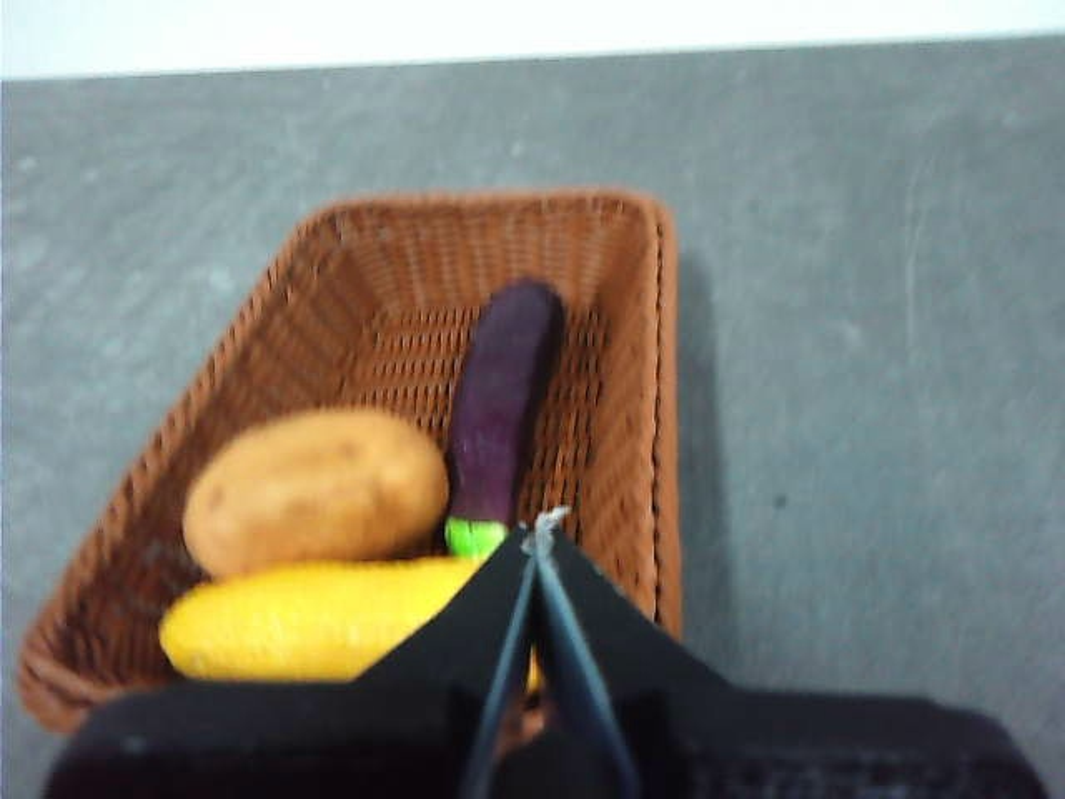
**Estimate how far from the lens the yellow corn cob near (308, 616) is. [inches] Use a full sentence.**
The yellow corn cob near (308, 616) is at a depth of 9.3 inches.

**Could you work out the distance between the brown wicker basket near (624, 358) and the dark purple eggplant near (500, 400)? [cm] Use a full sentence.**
Measured in 3D, the distance from the brown wicker basket near (624, 358) to the dark purple eggplant near (500, 400) is 5.9 centimetres.

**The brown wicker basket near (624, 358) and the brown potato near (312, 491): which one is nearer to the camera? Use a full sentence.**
Of the brown wicker basket near (624, 358) and the brown potato near (312, 491), the one in front from the camera's view is the brown potato.

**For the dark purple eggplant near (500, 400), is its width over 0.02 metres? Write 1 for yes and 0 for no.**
1

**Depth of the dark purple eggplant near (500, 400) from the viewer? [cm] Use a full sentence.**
The camera sees the dark purple eggplant near (500, 400) at a depth of 31.2 centimetres.

